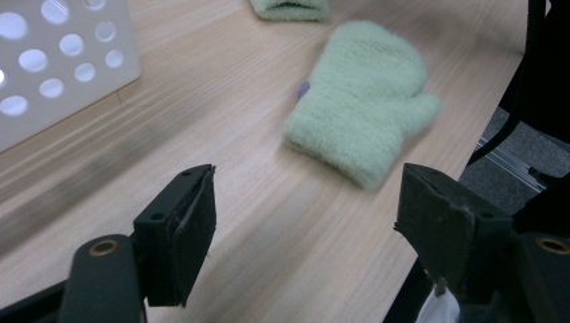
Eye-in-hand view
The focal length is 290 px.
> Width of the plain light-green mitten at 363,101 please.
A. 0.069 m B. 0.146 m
A.
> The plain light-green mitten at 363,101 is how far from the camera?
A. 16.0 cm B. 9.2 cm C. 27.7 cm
A.
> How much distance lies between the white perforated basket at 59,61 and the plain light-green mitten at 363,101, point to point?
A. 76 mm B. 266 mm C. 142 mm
C.
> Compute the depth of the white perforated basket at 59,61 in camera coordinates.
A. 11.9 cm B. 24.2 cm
A.
